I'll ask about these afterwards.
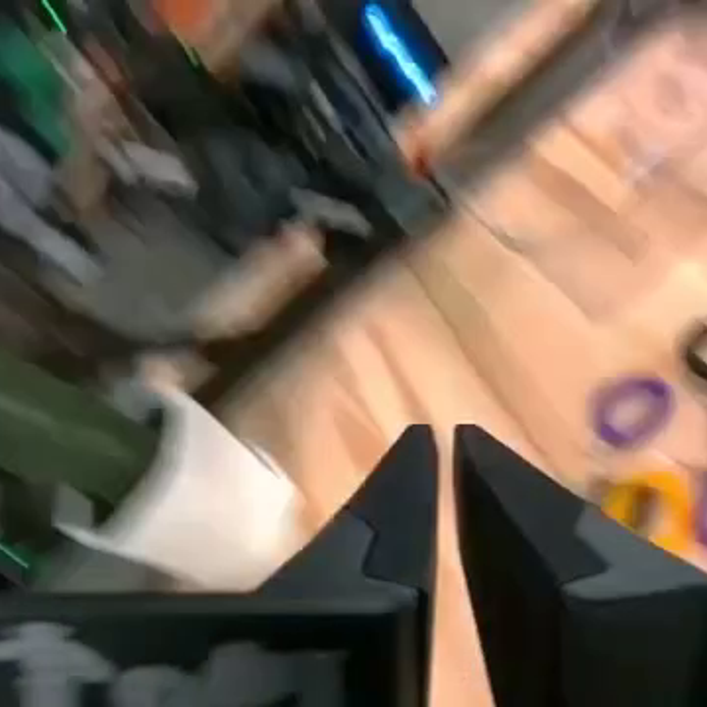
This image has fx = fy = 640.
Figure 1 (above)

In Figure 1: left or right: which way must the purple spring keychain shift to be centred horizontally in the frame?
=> left
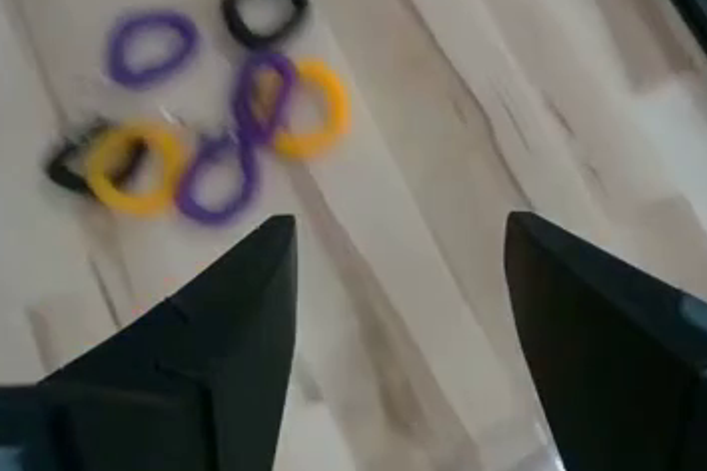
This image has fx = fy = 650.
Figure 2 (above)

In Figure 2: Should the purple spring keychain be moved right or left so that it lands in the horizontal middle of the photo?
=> right
